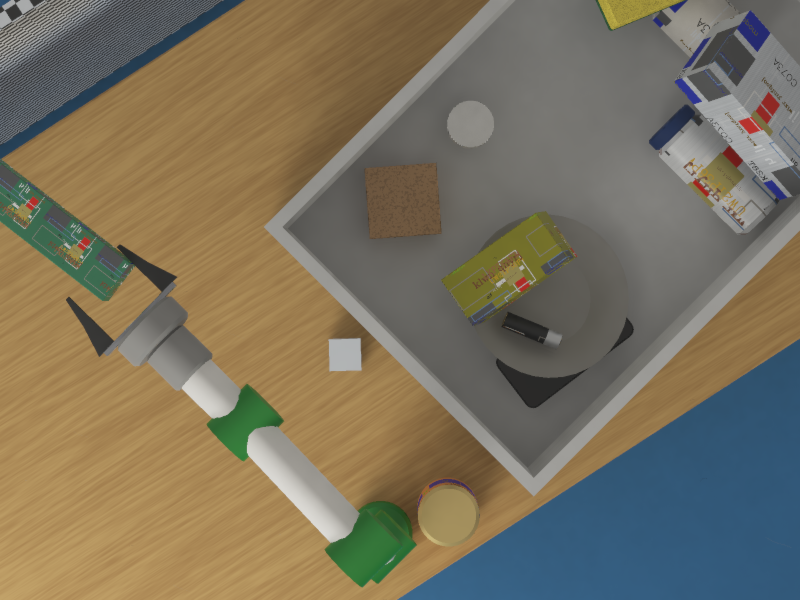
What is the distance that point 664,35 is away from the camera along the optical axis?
3610 millimetres

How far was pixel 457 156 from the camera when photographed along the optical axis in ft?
11.849

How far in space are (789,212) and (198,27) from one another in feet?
3.652

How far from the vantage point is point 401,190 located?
3.578 meters

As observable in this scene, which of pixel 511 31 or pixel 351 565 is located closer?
pixel 351 565

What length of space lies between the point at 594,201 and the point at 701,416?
83.6 centimetres

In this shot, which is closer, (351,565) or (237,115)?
(351,565)

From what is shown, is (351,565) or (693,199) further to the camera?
(693,199)

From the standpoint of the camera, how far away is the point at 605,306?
11.791ft

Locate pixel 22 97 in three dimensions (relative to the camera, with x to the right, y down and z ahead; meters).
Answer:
(-0.461, -0.247, 4.015)

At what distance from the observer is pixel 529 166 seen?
3.612m

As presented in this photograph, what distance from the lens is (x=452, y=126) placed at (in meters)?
3.562

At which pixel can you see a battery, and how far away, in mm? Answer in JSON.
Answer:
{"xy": [532, 330], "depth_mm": 3562}

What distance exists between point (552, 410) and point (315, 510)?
444 mm

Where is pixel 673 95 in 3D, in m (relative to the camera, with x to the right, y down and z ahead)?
(0.300, -0.225, 3.611)

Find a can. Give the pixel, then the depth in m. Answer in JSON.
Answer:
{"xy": [448, 512], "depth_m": 3.498}

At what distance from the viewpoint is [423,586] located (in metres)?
4.386

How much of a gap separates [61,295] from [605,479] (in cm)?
103.2

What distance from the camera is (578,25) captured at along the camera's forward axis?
3.610m
